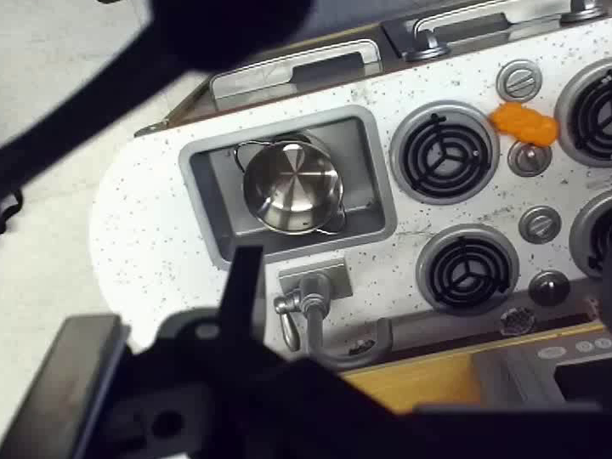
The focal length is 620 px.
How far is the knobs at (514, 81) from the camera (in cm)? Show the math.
Actual size ≈ 5.2 cm
Edges: (496, 81), (541, 81)
Size in the image = 541 - 496 = 45 px
Depth = focal length * actual size / size in the image = 620 * 5.2 / 45 = 71.6 cm
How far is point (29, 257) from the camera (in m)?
1.480
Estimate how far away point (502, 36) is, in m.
0.791
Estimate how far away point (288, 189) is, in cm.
83.6
